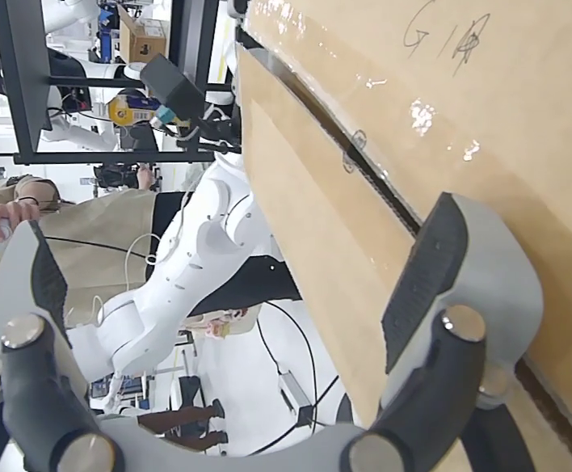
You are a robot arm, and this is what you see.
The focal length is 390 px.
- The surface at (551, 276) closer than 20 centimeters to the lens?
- Yes.
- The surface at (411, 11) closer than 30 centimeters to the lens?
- Yes.
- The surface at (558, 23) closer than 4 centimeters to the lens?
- No.
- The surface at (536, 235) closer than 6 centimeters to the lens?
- No.
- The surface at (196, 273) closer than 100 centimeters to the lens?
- Yes.
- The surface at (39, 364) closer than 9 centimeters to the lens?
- Yes.
